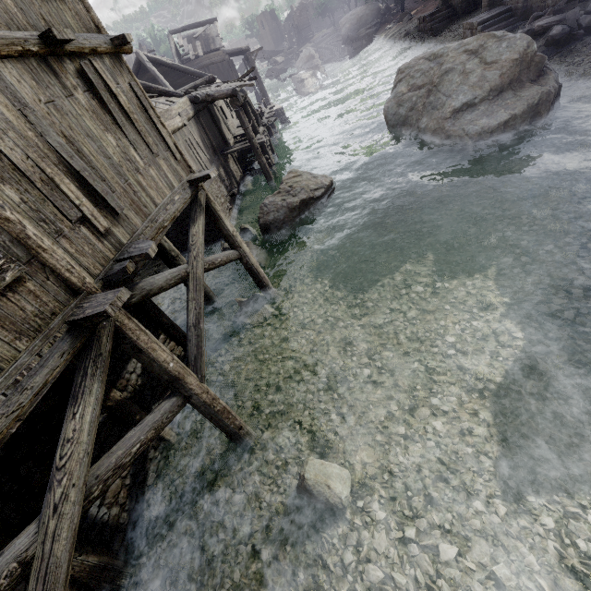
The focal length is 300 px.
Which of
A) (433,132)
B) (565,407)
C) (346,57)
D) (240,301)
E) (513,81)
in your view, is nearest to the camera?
(565,407)

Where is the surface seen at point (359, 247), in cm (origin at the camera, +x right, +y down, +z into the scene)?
(235, -177, 1080)

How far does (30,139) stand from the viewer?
150 inches

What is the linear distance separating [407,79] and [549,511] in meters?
18.7

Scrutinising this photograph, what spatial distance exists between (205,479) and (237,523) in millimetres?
1199

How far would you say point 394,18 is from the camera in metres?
43.8

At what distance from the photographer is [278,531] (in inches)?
209

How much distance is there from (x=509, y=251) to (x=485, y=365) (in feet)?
12.5

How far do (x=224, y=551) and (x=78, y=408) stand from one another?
3973mm

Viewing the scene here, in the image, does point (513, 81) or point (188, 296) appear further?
point (513, 81)

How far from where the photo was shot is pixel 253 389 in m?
7.76

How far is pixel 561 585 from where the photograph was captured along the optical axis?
3.84 m

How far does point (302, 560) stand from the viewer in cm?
492

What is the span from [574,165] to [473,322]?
24.0 ft

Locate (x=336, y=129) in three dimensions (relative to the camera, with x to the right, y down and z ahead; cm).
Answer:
(309, -1247, 2223)

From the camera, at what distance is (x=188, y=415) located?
25.4ft

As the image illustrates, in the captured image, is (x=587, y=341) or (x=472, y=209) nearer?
(x=587, y=341)

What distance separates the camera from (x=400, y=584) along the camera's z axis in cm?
433

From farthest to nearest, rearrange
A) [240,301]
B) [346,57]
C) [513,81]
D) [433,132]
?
1. [346,57]
2. [433,132]
3. [513,81]
4. [240,301]

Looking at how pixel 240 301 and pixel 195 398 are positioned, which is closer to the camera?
pixel 195 398

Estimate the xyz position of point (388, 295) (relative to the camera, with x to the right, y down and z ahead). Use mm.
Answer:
(2687, -13, 8555)

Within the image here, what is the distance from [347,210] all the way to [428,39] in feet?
93.4

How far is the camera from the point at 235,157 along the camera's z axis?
19.4m
